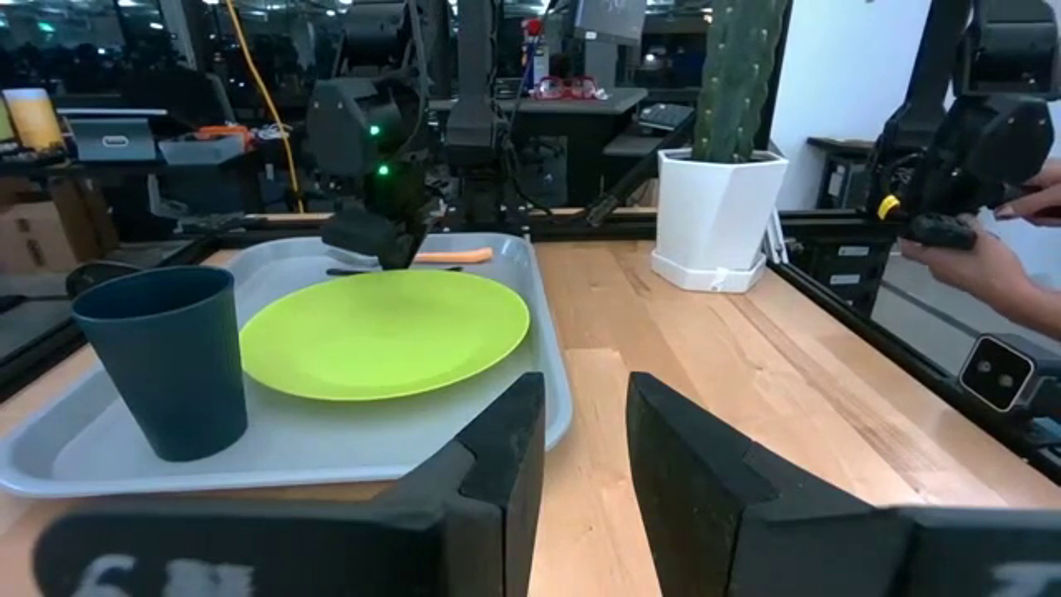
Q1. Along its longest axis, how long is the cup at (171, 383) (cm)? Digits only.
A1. 11.9

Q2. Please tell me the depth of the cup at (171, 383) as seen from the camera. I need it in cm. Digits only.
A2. 30.6

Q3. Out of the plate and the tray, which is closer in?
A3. tray

